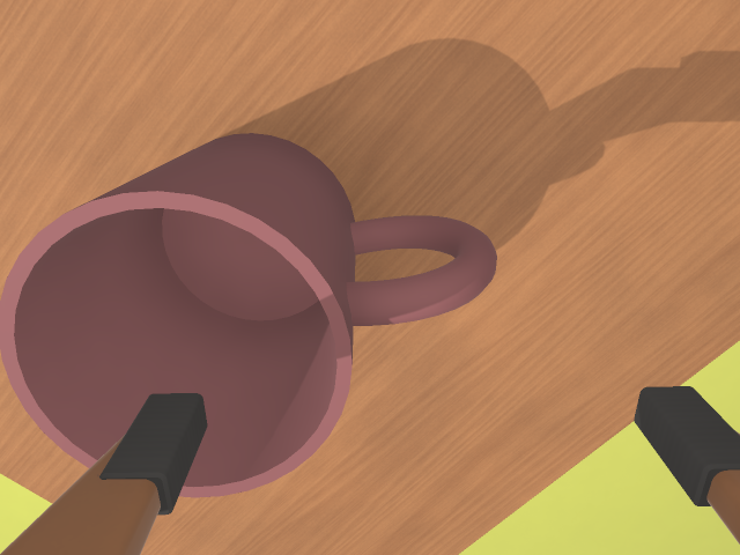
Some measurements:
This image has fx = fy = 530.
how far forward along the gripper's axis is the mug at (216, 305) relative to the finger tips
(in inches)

About 4 inches along the axis.

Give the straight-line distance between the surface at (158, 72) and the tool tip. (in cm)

Something like 13 centimetres.

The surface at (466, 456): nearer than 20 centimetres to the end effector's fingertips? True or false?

True

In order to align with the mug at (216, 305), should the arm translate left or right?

left

